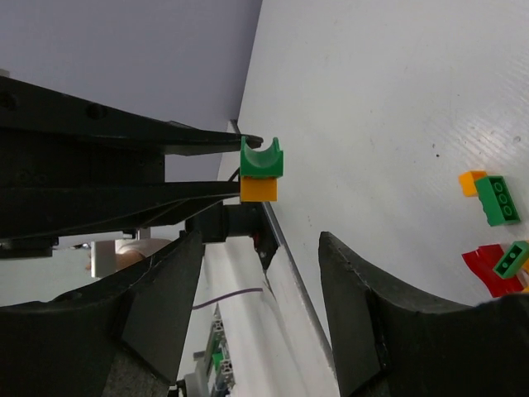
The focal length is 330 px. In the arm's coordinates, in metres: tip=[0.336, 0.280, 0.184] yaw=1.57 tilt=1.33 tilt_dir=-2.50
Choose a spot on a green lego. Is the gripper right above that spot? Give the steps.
Green lego: pixel (493, 192)
Spot straight below the gripper: (491, 227)
Offset right in the image ≈ 0.002 m
Offset up in the image ≈ 0.023 m
Image right, in the arm's axes = (cos(yaw), sin(yaw)) = (cos(1.57), sin(1.57)) = (0.001, 1.000)
Image up, in the arm's axes = (-sin(yaw), cos(yaw)) = (-1.000, 0.001)
Move = offset right × image right + offset up × image up = 0.002 × (0.001, 1.000) + 0.023 × (-1.000, 0.001) = (-0.023, 0.002) m
Goal = tip + move = (0.336, 0.280) + (-0.023, 0.002) = (0.313, 0.282) m
Distance to move = √((-0.023)² + 0.002²) = 0.023 m
Lined up (within 0.02 m)? 0.023 ≥ 0.02, so no
